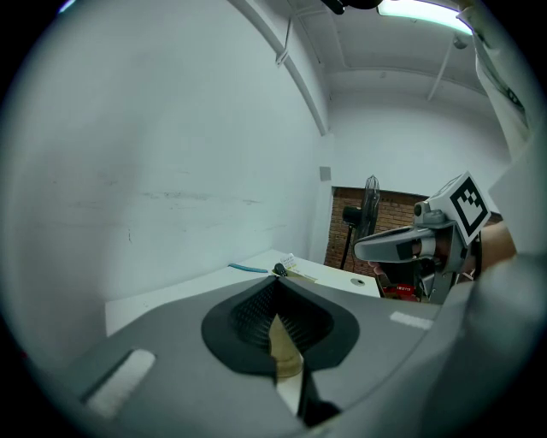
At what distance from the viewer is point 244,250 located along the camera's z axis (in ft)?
1.92

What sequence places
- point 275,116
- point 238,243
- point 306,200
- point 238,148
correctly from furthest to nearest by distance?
point 306,200
point 275,116
point 238,243
point 238,148

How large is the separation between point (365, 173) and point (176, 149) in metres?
1.82

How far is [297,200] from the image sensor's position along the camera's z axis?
1036mm

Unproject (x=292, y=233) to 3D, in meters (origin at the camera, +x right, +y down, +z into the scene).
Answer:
(0.152, 0.126, 1.060)

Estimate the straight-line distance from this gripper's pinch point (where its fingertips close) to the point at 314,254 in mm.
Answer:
1825

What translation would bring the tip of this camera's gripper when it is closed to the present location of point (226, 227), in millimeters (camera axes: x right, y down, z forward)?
(-193, -18, 374)

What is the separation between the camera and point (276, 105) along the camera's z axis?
0.61 m

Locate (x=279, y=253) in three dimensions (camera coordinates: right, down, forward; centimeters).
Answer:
(2.6, 20.8, 73.5)

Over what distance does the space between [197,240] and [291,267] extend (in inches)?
12.35

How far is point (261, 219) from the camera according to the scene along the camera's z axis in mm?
664

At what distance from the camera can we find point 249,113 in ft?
1.52

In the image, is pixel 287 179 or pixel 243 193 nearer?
pixel 243 193

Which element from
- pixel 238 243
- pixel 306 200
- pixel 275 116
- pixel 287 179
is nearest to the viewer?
pixel 238 243

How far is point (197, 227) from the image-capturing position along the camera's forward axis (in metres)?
0.38

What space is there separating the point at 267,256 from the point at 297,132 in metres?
0.93

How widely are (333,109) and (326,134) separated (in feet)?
1.73

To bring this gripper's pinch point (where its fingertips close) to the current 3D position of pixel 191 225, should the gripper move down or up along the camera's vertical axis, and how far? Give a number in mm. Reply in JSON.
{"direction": "up", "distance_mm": 31}

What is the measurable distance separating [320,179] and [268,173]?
1190 millimetres

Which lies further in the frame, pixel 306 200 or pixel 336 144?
pixel 336 144

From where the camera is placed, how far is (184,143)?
29.2 centimetres

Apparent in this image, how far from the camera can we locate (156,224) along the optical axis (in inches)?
10.66

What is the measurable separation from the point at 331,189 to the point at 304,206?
0.67 m

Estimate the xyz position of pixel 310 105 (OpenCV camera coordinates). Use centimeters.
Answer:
(35.3, -109.9, 100.0)

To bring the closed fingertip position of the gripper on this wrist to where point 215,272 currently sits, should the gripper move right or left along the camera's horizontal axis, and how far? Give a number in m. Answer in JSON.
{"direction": "left", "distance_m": 0.230}

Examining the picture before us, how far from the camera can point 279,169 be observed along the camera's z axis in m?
0.74

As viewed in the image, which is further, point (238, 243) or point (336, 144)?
point (336, 144)
